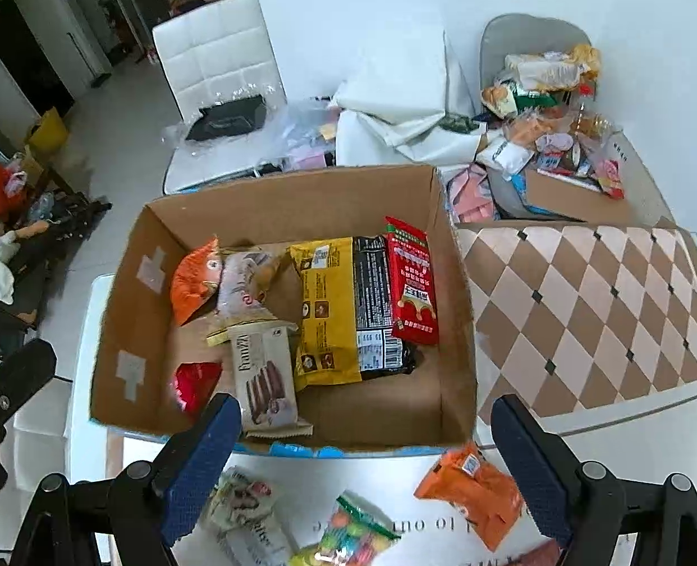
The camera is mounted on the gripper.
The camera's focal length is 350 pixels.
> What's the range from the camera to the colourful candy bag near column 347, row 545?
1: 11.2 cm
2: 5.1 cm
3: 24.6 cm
3
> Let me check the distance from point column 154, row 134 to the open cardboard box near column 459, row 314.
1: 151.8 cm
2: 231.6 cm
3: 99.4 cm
2
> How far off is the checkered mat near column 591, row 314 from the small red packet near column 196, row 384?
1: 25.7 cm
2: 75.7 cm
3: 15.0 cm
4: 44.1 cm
4
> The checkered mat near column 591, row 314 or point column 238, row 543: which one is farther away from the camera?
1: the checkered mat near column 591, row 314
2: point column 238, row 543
1
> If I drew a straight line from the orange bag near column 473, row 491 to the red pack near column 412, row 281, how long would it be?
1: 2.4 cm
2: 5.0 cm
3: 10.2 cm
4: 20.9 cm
4
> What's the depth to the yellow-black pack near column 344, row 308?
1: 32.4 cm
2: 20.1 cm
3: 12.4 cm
1
